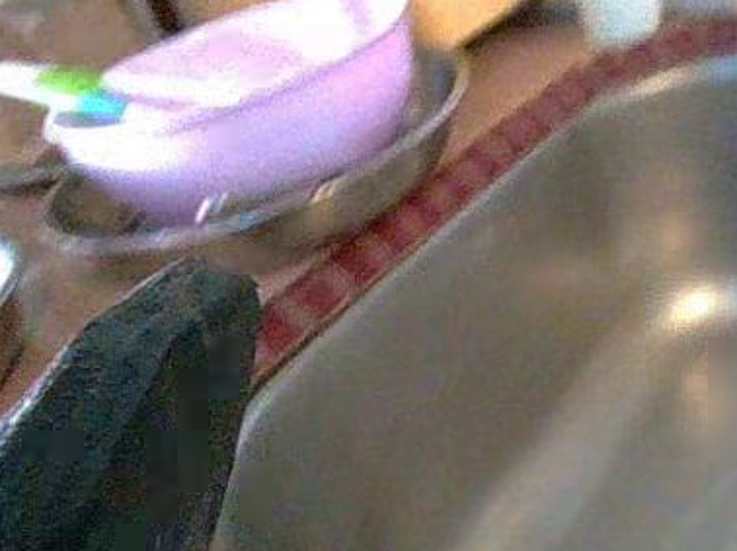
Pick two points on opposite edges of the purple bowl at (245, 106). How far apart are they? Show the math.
Actual size: about 12.6 cm
Edge pixels: (71, 161), (412, 54)
Apparent size = sqrt((412 - 71)^2 + (161 - 54)^2) = 357 px
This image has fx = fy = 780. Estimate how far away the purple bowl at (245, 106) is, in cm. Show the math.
Depth = focal length * actual size / apparent size = 780 * 12.6 / 357 = 27.5 cm
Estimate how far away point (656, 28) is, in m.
0.38
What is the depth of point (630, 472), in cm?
34.3
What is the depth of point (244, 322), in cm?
9.1
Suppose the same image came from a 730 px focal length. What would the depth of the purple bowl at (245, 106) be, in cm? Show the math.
Depth = focal length * actual size / apparent size = 730 * 12.6 / 357 = 25.8 cm
